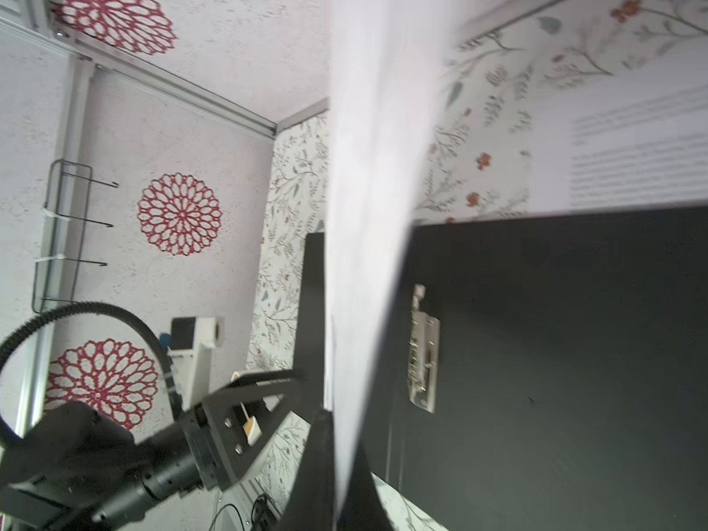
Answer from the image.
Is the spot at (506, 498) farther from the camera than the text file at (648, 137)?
yep
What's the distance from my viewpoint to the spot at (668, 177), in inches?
I'd estimate 9.2 in.
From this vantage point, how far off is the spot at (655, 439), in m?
That's 0.227 m.
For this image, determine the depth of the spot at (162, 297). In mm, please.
Approximately 622 mm.
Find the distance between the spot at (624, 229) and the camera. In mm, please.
Maybe 246 mm.
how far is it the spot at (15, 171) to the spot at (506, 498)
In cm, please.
79.9 cm or so.
